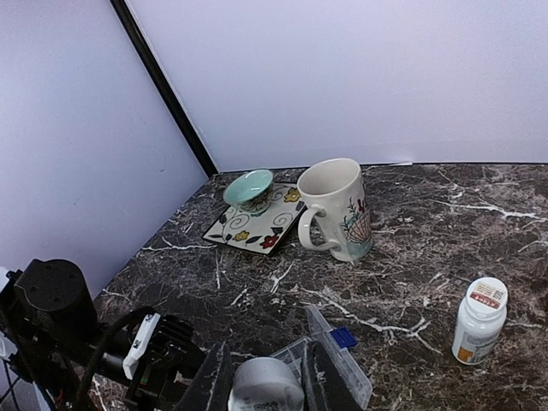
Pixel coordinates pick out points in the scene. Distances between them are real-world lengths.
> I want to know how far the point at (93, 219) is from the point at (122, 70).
Somewhere around 17.6 in.
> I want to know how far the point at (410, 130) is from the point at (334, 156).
Somewhere around 8.3 in.
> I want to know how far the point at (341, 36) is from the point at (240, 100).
Somewhere around 13.2 in.
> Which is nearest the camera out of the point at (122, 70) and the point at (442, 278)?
The point at (442, 278), it seems.
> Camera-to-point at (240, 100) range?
The camera is 29.6 in from the point at (240, 100).
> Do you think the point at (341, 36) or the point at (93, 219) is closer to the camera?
The point at (341, 36) is the nearer one.
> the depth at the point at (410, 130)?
It's roughly 21.7 in from the lens.
